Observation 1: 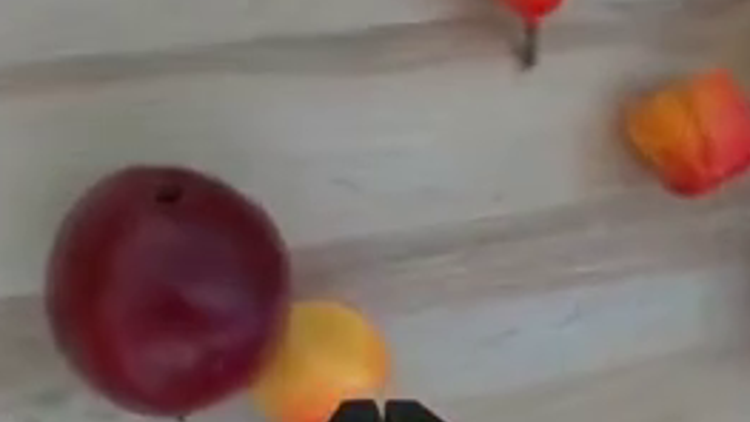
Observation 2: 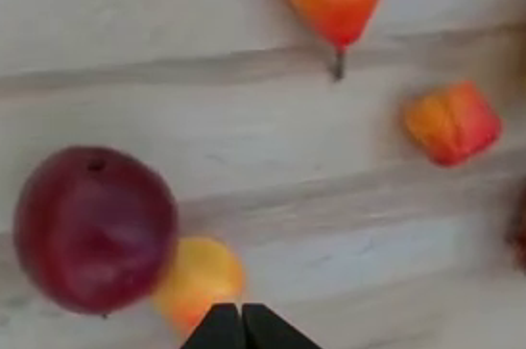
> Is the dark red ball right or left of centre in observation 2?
left
